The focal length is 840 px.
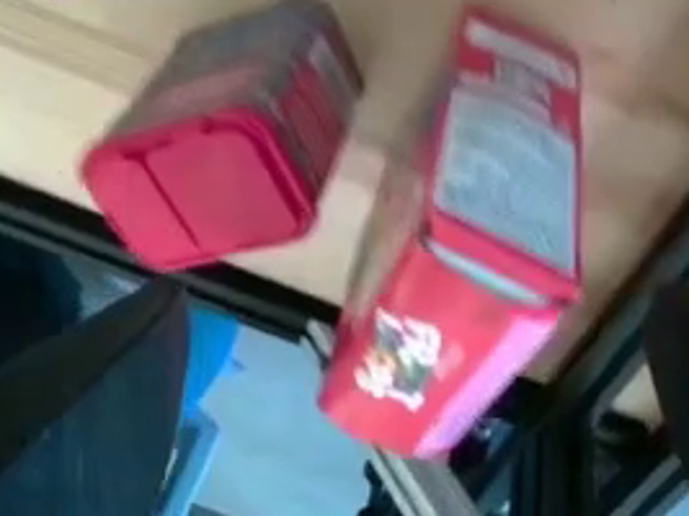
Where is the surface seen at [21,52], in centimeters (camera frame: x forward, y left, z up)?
(31.4, 12.3, 7.8)

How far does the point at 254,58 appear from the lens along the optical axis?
0.819 ft

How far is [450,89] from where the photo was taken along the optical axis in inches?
9.51

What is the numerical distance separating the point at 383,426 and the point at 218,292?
152 millimetres

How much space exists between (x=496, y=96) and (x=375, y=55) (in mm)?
64

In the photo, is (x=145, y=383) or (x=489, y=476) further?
(x=489, y=476)

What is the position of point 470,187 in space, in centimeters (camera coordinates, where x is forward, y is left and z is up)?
(20.5, -3.1, 1.8)

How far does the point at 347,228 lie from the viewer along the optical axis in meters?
0.338

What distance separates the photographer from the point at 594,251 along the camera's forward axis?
0.323m

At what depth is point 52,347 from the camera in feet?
0.280

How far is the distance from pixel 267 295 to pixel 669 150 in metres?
0.176

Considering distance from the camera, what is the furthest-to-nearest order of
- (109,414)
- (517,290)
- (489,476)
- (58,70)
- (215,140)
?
(489,476)
(58,70)
(215,140)
(517,290)
(109,414)

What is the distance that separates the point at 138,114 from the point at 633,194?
0.577 ft

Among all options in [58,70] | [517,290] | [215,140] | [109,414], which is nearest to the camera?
[109,414]

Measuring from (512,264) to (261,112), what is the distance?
7.8cm

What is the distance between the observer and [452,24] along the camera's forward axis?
273 millimetres

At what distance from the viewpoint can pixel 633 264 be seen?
322 millimetres

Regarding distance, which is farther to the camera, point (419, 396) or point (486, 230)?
point (419, 396)

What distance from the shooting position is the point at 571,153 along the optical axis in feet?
0.763

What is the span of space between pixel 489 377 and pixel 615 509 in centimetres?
16.2

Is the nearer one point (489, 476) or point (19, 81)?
point (19, 81)

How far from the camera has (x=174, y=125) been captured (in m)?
0.228

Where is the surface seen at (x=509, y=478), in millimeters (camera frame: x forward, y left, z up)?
(352, -67, -89)
